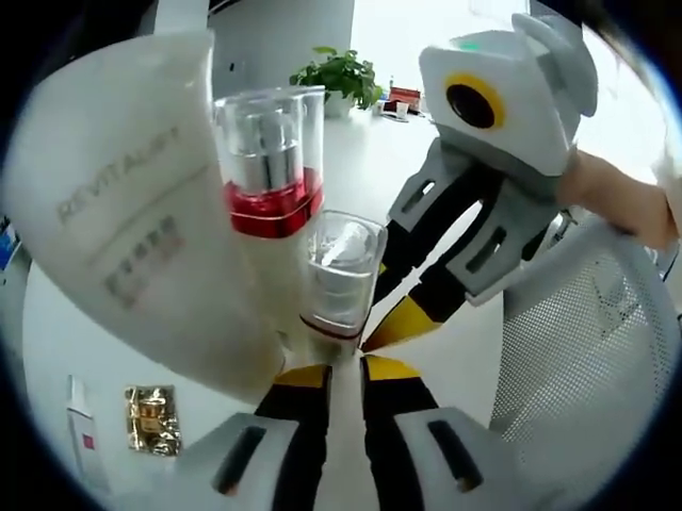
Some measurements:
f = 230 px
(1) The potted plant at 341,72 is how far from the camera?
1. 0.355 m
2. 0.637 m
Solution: 2. 0.637 m
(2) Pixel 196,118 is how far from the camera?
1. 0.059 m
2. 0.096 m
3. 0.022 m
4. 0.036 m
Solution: 4. 0.036 m
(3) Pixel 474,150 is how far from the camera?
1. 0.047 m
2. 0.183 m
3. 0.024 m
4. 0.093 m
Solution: 4. 0.093 m
